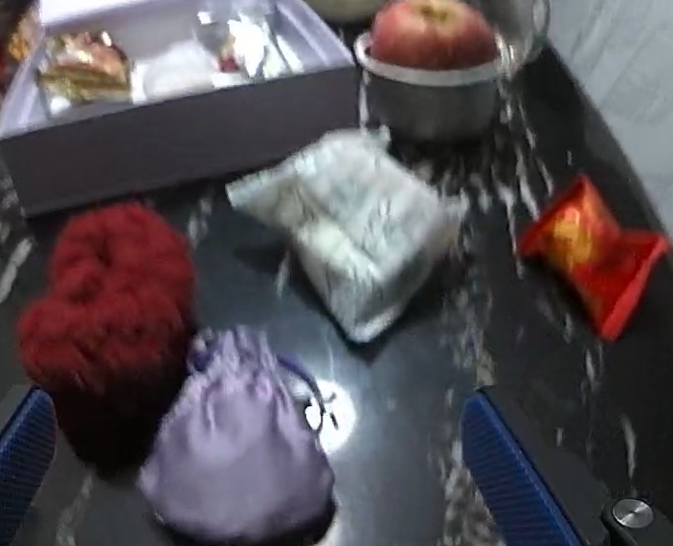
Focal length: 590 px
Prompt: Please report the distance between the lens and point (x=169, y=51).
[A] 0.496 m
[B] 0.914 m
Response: [A]

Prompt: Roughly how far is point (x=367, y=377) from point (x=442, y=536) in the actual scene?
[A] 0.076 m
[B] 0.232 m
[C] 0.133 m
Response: [A]

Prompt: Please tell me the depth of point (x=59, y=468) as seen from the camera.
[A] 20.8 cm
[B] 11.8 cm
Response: [A]

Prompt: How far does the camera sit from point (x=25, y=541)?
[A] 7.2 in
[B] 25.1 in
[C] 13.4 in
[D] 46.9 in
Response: [A]

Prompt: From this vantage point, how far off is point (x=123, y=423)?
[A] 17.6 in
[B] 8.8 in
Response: [B]

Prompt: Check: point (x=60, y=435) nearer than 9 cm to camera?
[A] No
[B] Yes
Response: [A]

